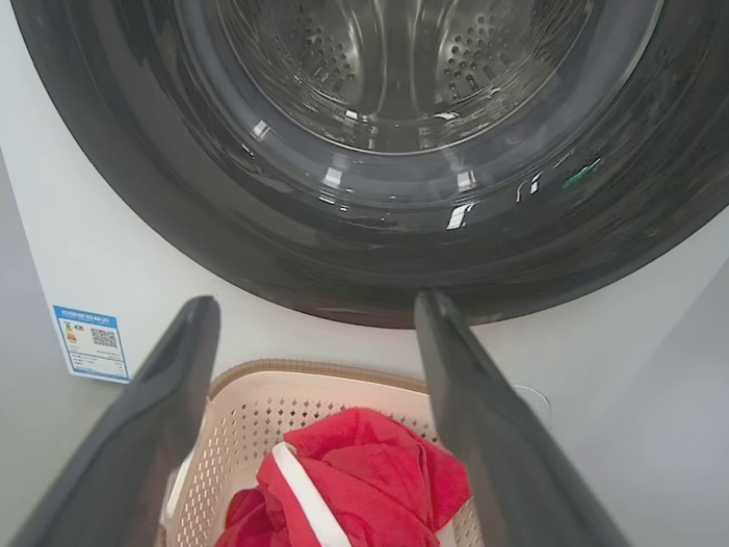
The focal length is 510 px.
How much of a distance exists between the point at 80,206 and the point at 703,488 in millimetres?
825

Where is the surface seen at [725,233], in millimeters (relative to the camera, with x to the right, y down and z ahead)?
(274, -31, 403)

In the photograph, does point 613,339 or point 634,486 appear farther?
point 634,486

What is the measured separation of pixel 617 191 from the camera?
39.2cm

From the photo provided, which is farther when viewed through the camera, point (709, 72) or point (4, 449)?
point (4, 449)

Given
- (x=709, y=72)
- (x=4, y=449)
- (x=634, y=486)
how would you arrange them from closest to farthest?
(x=709, y=72), (x=4, y=449), (x=634, y=486)

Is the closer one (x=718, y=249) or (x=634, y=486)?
(x=718, y=249)

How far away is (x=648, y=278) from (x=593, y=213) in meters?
0.09

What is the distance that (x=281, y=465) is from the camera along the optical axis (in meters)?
0.43

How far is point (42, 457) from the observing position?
1.585ft

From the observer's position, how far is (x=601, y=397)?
0.53 metres

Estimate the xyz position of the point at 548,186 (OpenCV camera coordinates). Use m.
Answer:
(0.146, -0.070, 0.415)

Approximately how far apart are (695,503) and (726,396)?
0.26 metres

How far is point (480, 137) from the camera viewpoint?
42.5 centimetres

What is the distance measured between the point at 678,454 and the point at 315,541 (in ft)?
1.88

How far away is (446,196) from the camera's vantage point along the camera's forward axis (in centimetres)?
44.3

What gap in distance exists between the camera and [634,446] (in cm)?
72.4

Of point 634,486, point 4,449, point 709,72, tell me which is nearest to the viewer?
point 709,72

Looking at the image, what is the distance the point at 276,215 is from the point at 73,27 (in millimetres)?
207

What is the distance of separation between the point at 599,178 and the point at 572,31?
10.9cm

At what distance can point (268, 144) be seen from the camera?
41.8 centimetres

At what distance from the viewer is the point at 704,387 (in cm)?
85.9

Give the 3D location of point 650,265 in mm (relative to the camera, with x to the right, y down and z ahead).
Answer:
(231, -7, 428)
